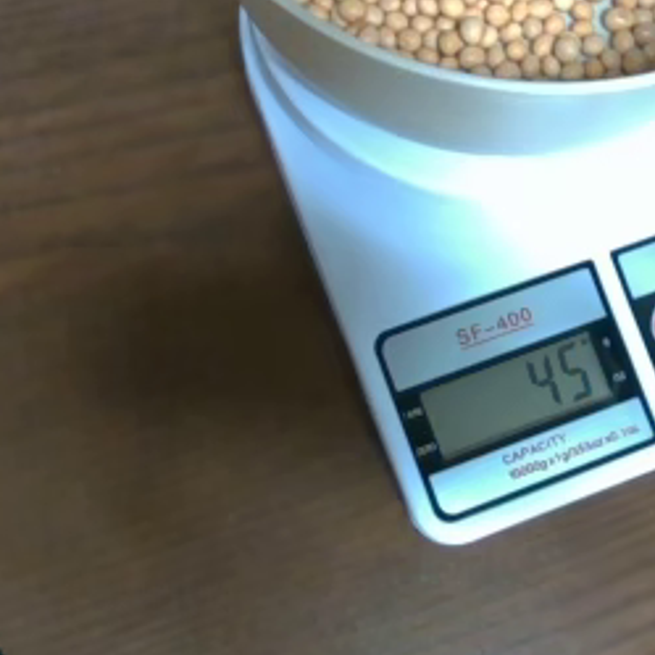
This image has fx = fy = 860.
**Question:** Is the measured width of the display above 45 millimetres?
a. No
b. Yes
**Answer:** a

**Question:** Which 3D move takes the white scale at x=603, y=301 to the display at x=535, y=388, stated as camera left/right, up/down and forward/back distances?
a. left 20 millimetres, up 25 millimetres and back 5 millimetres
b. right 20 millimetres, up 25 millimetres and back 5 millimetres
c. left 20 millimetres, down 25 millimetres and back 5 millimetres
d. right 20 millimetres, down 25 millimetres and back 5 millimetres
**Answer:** c

